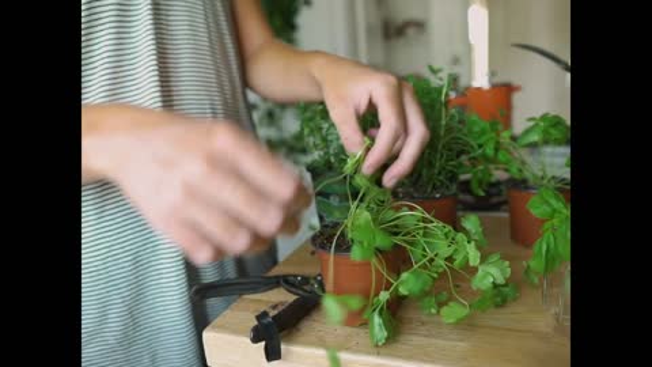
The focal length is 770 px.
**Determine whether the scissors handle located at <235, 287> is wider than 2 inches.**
No.

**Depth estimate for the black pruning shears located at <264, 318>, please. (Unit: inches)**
33.1 inches.

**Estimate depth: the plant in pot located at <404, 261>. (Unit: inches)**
34.9 inches.

